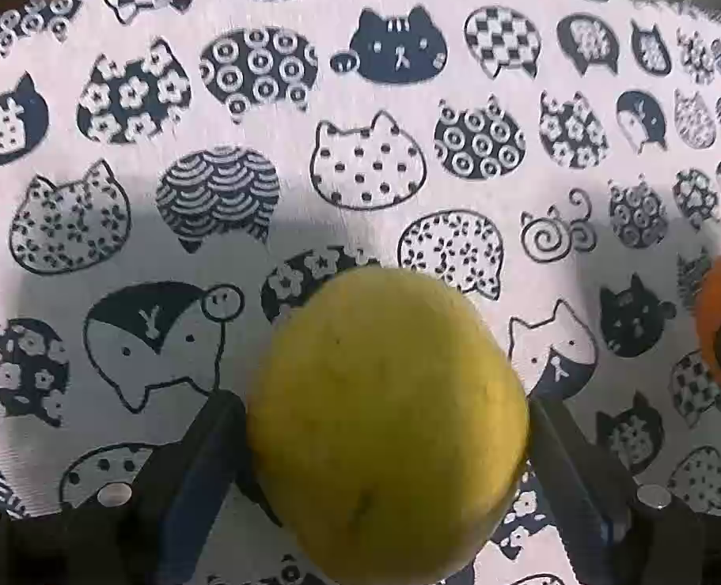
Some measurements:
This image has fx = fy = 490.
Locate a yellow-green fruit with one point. 388,429
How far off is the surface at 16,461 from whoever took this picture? around 4.2 inches
